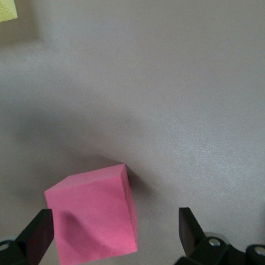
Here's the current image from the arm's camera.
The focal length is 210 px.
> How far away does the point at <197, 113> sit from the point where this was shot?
21.5 cm.
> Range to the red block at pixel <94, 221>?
15.6 cm.
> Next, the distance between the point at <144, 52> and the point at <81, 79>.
It comes to 7.0 cm.
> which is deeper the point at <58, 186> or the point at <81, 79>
The point at <81, 79>, I'd say.
